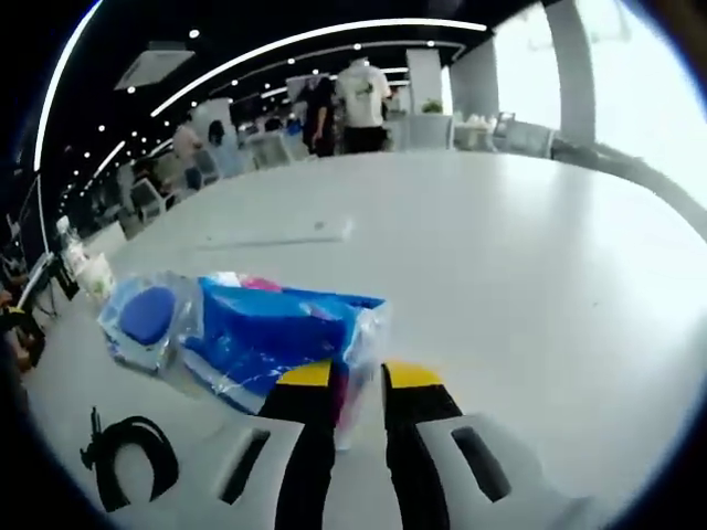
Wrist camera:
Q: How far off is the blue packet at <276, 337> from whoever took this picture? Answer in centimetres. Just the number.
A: 12.0
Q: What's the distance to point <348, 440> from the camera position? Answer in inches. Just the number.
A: 3.7
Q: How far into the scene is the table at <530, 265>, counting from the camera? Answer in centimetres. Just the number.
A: 18.0
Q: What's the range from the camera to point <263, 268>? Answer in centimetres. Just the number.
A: 23.6
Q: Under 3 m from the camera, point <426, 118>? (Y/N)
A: Y
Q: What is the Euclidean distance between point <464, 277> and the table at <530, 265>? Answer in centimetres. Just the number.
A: 7.6
